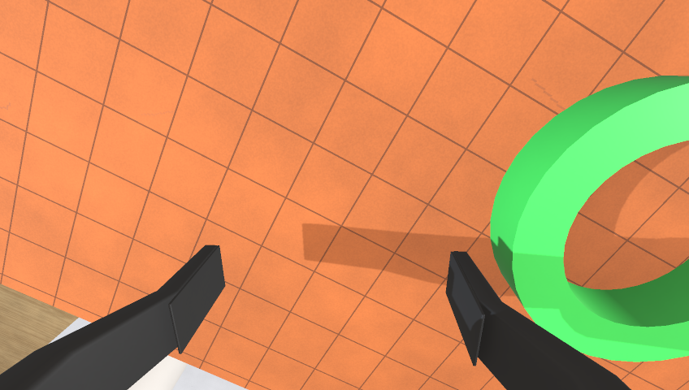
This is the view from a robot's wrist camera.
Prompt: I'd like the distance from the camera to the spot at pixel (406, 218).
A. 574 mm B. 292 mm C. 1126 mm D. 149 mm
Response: D

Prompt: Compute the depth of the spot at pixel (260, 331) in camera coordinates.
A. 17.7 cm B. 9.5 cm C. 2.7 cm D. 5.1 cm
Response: A

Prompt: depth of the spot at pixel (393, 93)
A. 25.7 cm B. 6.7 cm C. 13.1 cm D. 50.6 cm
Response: C

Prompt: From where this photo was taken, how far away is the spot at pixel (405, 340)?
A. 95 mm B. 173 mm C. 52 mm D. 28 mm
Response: B

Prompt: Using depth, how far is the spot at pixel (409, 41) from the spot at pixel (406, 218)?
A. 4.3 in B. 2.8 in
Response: B

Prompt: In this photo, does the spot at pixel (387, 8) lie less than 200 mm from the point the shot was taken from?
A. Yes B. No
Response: A

